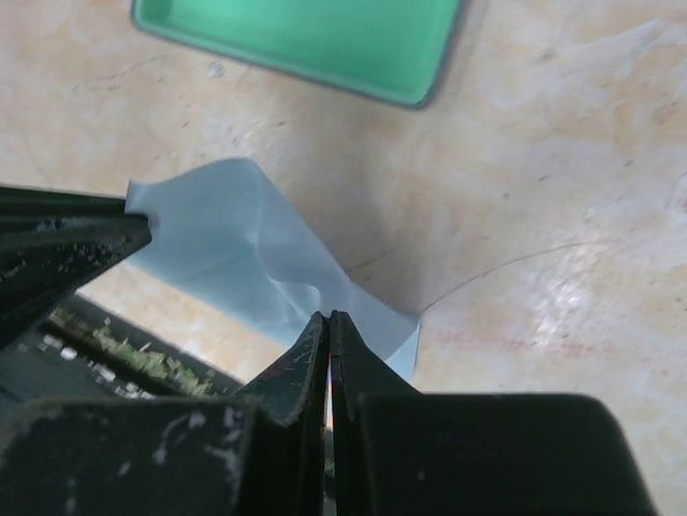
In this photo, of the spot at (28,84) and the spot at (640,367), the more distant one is the spot at (28,84).
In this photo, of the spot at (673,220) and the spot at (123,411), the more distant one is the spot at (673,220).
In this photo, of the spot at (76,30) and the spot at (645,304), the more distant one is the spot at (76,30).
